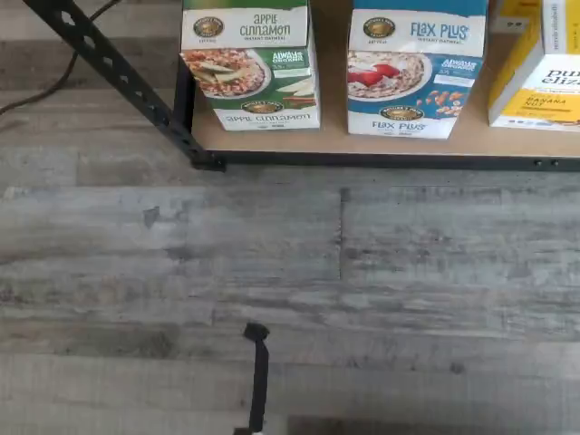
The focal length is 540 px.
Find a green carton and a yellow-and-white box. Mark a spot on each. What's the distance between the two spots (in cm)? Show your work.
Green carton: pixel (249, 63), depth: about 53.8 cm
Yellow-and-white box: pixel (536, 68), depth: about 52.2 cm
Gap across the image: about 27.3 cm
Depth gap = 53.8 - 52.2 = 1.6 cm
Distance = sqrt(gap across the image^2 + depth gap^2) = sqrt(27.3^2 + 1.6^2) = 27.3 cm
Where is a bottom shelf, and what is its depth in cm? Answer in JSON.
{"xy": [362, 146], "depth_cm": 70.3}
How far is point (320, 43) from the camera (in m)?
0.727
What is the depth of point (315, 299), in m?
0.755
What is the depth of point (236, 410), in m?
0.748
